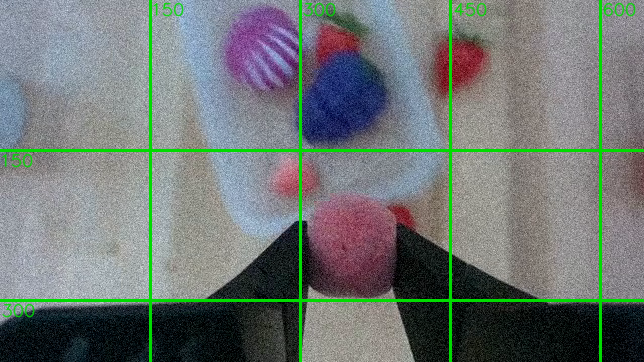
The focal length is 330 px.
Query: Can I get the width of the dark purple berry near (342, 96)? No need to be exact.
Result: 6cm.
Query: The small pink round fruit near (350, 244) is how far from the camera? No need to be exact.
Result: 9cm.
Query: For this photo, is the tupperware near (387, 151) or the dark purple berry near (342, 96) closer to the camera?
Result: The dark purple berry.
